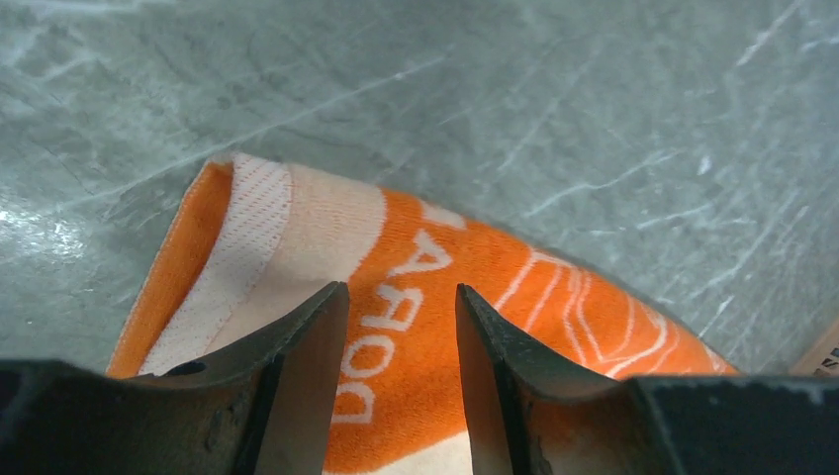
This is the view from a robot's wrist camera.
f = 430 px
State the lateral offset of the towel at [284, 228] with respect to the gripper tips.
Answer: The left-right offset of the towel with respect to the end effector is 3.7 cm to the left.
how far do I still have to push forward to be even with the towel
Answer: The along-axis distance from the fingertips to the towel works out to 0.9 cm.
